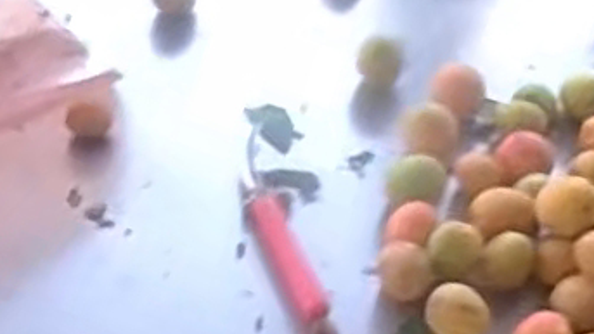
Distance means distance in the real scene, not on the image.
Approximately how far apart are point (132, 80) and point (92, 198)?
130 millimetres

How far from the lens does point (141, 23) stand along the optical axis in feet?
2.817

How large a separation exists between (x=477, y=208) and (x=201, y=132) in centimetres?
20.8

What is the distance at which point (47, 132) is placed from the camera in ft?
2.436

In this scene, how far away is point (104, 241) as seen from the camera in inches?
26.82

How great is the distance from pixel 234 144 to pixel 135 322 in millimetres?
171

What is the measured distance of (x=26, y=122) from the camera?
2.443 ft

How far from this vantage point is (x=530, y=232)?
0.669 meters

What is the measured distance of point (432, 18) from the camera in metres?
0.919

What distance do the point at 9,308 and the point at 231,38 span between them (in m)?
0.312

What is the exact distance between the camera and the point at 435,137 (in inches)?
29.23

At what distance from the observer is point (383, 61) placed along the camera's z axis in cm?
79.3

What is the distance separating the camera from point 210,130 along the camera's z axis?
0.767m

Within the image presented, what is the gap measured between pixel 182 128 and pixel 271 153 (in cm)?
6.9

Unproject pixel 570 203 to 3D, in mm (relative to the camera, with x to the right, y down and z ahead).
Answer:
(169, 22, 661)

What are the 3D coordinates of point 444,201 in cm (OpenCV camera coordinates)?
(10.2, 2.4, 74.0)

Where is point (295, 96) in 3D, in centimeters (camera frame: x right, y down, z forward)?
(-0.1, -5.4, 80.8)

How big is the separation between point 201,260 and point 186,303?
0.035 metres
